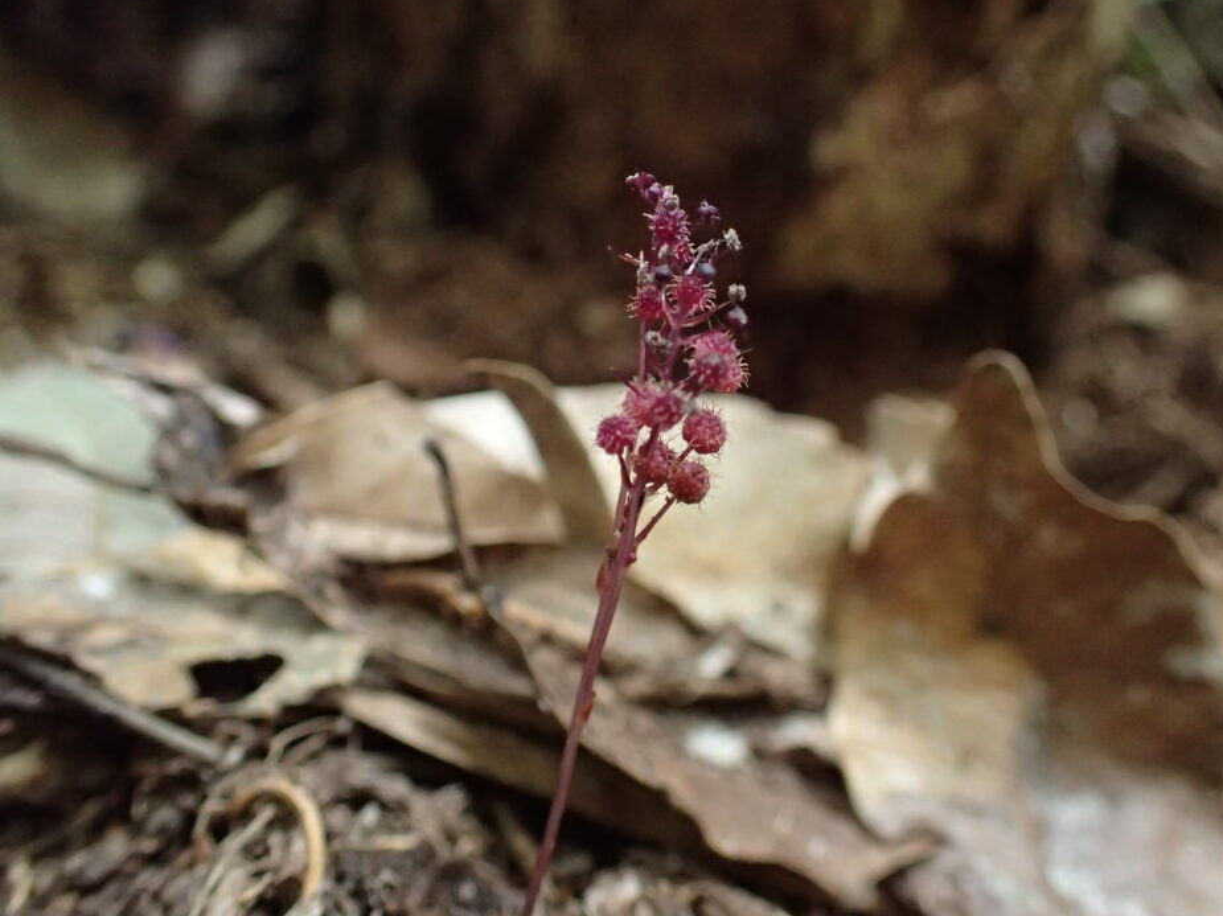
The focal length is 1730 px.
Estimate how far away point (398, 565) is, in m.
0.127
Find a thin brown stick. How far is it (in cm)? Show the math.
Pixel: (454, 513)
Endpoints: (430, 438), (476, 588)
Size in the image = √((476 − 430)² + (588 − 438)²) = 157 px
Real size ≈ 1.1 cm
Depth = focal length × real size / size in the image = 1730 × 1.1 / 157 = 12.1 cm
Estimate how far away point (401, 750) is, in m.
0.115
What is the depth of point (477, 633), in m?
0.121
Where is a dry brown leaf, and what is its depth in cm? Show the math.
Pixel: (390, 480)
Endpoints: (241, 443), (561, 526)
Size in the image = √((561 − 241)² + (526 − 443)²) = 331 px
Real size ≈ 2.5 cm
Depth = focal length × real size / size in the image = 1730 × 2.5 / 331 = 13.1 cm
